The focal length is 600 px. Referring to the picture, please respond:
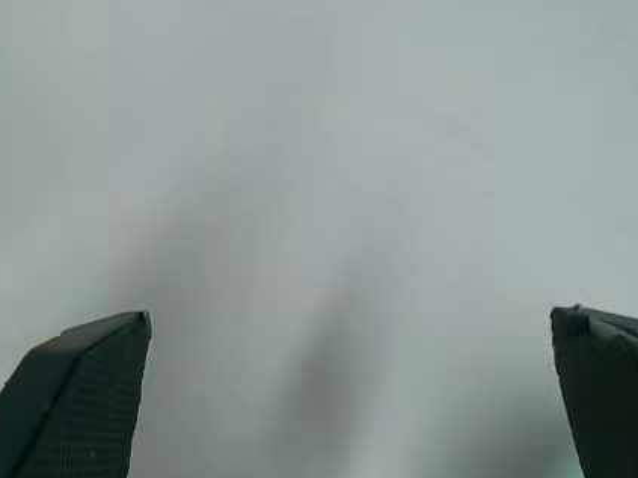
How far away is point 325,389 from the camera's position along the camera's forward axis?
0.210 metres

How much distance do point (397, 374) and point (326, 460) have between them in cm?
4.4

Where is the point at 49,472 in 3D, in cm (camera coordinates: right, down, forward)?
(-2.9, 2.5, 6.2)

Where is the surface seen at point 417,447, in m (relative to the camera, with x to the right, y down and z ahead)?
(0.034, 0.073, 0.208)

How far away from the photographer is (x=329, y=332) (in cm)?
22.4

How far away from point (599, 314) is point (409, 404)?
0.135m

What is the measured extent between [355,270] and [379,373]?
4.4 cm

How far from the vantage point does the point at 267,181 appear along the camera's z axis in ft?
0.839

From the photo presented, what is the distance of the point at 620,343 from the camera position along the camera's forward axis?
0.079 metres

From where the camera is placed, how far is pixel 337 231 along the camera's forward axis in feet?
0.831

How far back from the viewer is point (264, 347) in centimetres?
21.0

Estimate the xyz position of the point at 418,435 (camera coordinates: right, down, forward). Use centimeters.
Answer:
(3.5, 7.0, 21.1)

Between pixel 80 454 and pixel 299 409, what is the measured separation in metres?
0.139

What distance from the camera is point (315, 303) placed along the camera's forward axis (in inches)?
9.02

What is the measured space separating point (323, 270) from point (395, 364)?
0.046 metres

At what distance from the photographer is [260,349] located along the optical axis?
0.209 metres

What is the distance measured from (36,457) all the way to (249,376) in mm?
144

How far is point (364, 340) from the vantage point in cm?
22.7
